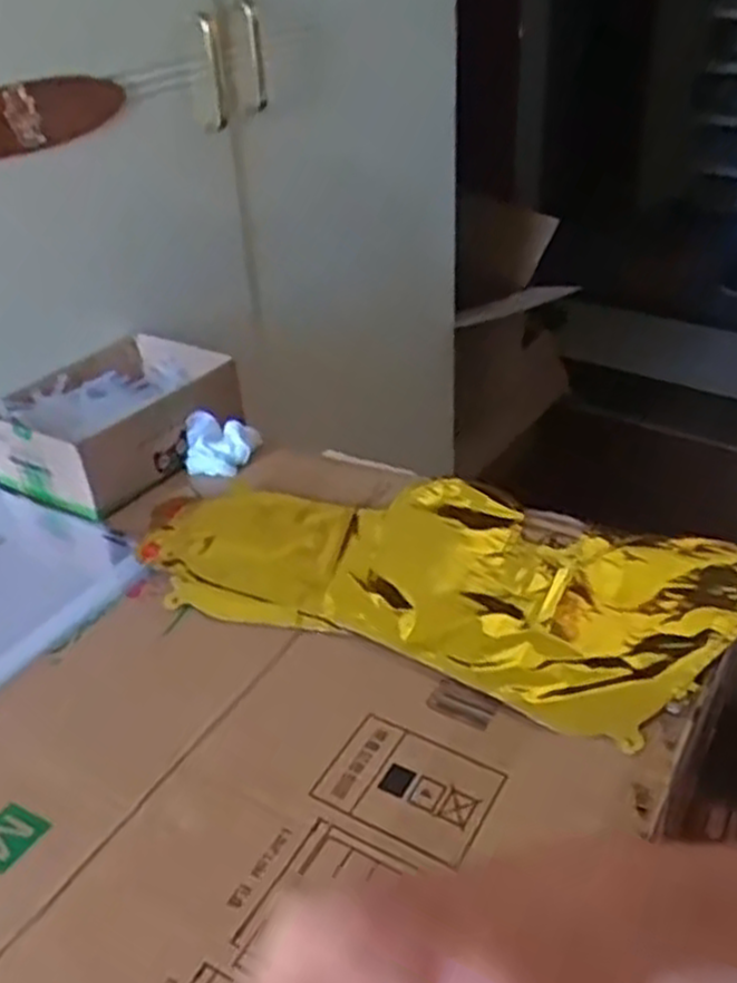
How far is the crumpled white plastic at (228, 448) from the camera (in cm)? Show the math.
Endpoints: (186, 444), (261, 444)
Physical size: about 6.5 cm
Size in the image = 261 - 186 = 75 px
Focal length: about 890 px
Depth = focal length * physical size / size in the image = 890 * 6.5 / 75 = 77.1 cm
